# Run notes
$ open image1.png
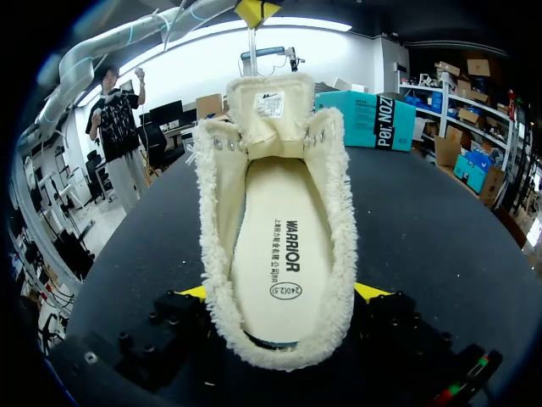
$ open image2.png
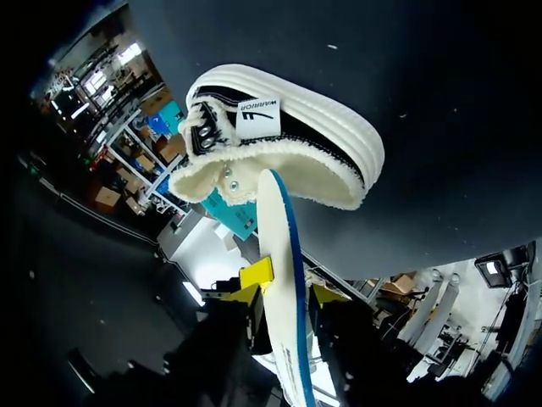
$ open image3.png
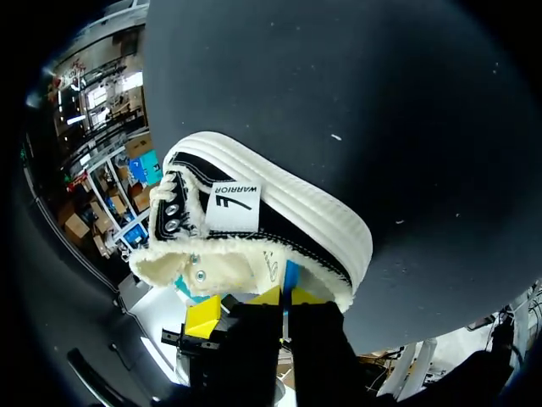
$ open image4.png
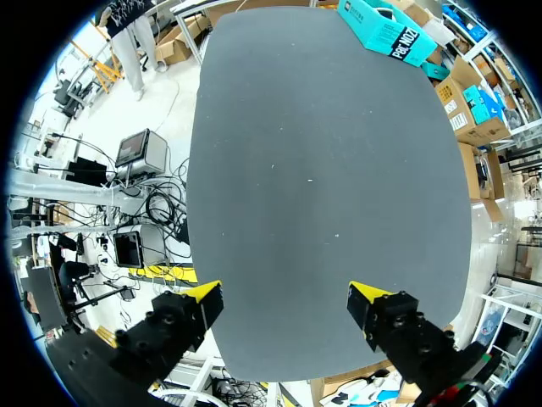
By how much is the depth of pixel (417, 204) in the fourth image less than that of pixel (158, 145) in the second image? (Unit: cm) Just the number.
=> 177.4
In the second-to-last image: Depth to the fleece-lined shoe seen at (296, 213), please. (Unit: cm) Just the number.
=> 10.9
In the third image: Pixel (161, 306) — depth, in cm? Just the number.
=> 277.6
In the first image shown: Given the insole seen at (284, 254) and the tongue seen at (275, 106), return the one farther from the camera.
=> tongue
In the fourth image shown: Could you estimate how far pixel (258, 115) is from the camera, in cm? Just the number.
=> 28.5
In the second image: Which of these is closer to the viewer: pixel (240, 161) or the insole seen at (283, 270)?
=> insole seen at (283, 270)
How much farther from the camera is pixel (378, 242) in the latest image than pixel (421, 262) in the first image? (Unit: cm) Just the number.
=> 16.0
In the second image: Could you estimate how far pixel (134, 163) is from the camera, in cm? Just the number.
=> 177.0
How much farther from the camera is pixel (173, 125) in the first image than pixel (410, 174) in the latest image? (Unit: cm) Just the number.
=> 205.5
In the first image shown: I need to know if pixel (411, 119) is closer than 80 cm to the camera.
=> Yes
